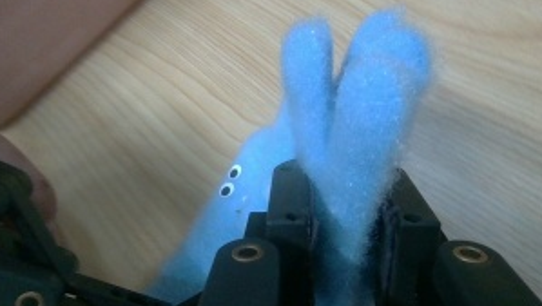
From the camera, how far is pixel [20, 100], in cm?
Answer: 23.9 cm.
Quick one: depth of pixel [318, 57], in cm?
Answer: 8.8 cm.
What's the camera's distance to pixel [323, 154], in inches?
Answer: 3.5 in.
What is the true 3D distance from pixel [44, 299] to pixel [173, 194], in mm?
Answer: 91 mm.
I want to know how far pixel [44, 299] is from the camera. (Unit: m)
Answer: 0.083 m.
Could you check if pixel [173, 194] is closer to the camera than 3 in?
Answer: No.
